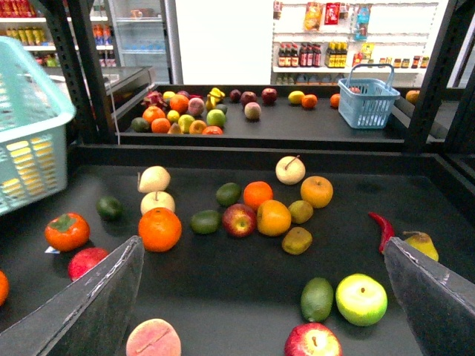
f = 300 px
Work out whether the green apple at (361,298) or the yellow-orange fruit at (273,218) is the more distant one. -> the yellow-orange fruit
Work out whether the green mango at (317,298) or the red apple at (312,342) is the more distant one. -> the green mango
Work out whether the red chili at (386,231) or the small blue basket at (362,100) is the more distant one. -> the small blue basket
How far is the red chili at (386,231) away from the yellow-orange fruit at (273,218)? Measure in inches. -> about 10.9in
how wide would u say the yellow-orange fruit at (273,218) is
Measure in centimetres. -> about 8.3cm
